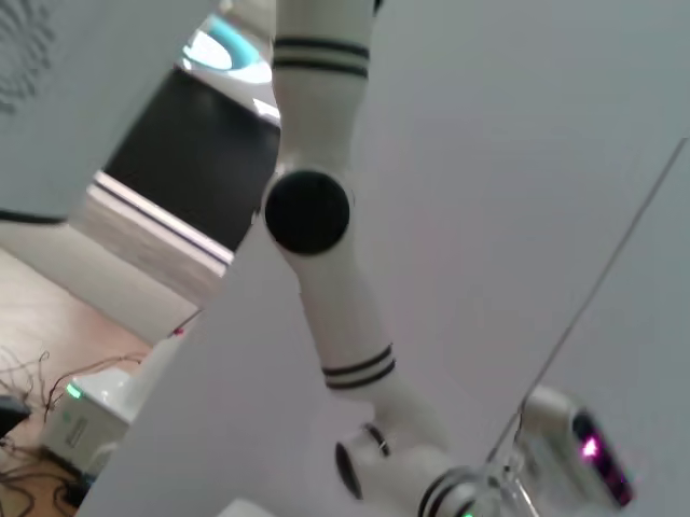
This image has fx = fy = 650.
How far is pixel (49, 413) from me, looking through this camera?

About 2.11 metres.

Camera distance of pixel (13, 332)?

About 2.50 metres.

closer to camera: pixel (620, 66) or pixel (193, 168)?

Pixel (620, 66).

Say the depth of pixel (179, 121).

About 4.45 metres.

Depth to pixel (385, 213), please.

About 0.75 metres.

